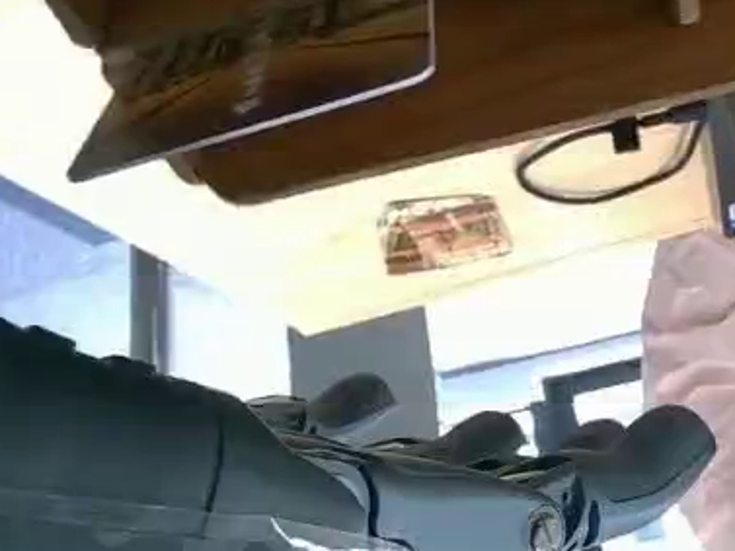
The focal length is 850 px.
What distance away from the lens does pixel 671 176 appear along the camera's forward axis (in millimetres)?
486

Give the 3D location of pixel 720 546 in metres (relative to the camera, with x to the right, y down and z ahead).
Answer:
(0.317, 0.244, 0.735)

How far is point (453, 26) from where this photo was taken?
16.8 cm

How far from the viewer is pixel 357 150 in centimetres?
16.4

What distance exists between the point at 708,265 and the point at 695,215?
0.21 metres

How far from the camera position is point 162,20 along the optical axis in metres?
0.16

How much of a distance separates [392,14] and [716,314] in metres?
0.68

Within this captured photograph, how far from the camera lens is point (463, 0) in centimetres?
17.0

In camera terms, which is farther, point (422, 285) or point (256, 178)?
point (422, 285)

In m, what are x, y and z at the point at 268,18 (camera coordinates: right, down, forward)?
(-0.017, -0.045, 0.149)

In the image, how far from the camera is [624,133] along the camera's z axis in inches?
15.80

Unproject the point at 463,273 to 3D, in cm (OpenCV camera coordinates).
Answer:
(6.9, -0.2, 59.5)

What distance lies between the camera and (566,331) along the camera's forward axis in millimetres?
2950

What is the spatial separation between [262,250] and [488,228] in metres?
0.14

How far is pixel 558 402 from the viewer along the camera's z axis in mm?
3429

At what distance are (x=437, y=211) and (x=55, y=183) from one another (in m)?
0.20

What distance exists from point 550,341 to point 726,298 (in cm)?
234.1

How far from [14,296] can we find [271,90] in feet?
7.55

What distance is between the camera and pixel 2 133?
0.38 metres

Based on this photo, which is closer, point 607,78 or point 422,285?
point 607,78
